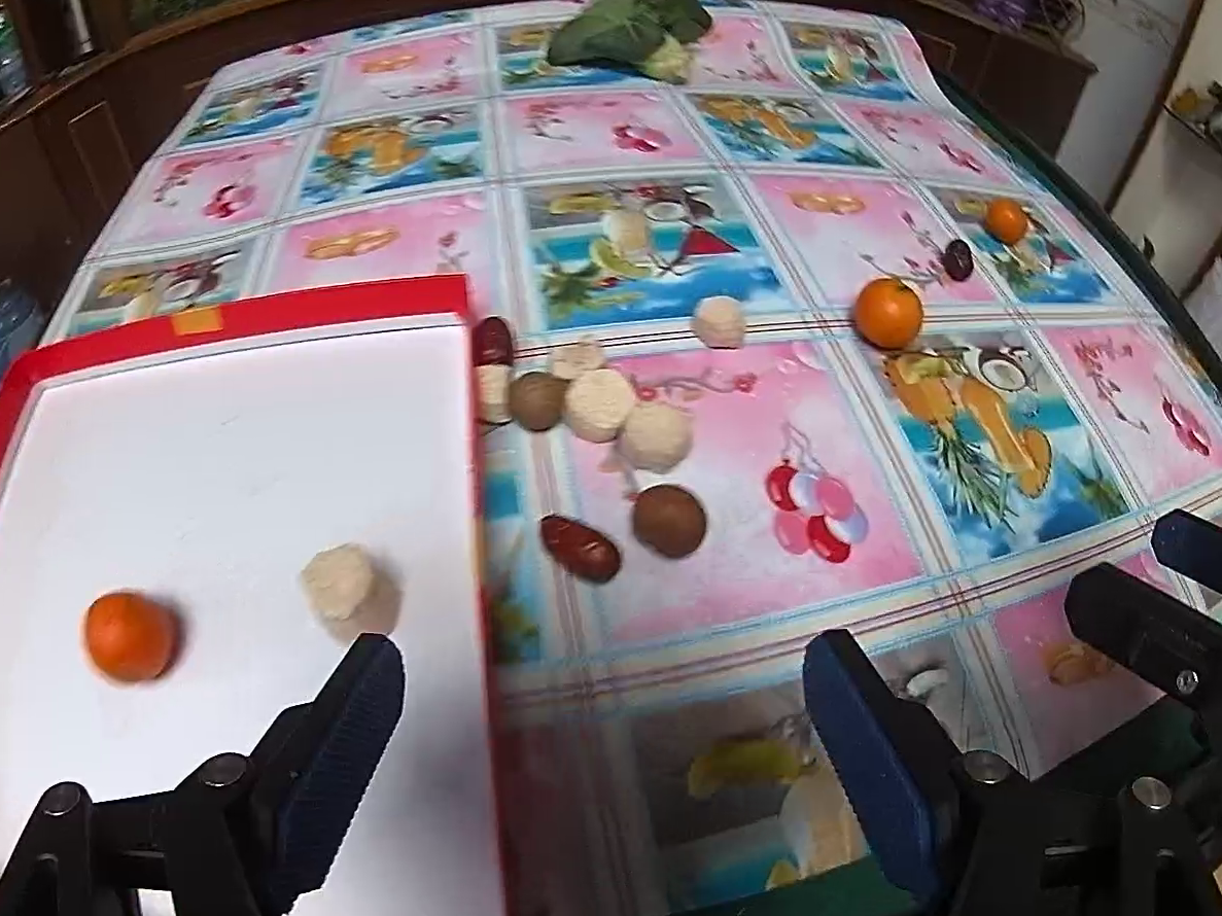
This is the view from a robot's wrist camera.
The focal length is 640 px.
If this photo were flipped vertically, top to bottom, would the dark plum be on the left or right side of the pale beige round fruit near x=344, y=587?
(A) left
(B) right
(B) right
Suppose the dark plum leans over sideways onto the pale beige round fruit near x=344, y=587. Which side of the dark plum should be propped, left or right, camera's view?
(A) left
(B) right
(A) left
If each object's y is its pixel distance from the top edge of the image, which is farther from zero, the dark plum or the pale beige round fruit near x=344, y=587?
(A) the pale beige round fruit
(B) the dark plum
(A) the pale beige round fruit
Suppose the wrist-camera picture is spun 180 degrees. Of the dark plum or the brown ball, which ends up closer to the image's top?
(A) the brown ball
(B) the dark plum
(A) the brown ball
